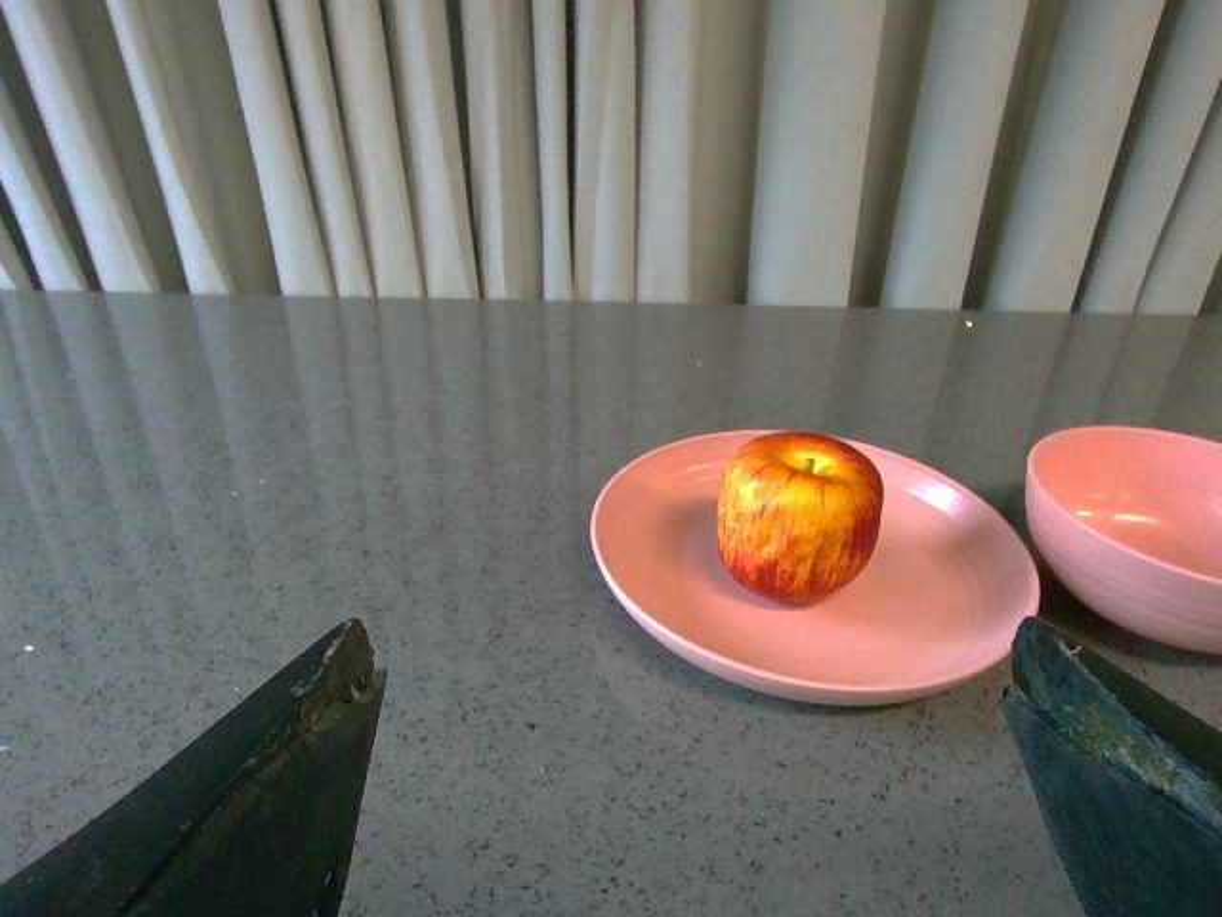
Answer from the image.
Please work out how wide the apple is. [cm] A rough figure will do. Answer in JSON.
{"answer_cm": 6}
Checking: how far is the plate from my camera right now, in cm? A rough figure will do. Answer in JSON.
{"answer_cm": 36}
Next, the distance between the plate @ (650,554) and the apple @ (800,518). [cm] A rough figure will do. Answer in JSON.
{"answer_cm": 8}
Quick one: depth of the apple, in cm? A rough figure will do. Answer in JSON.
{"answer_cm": 30}
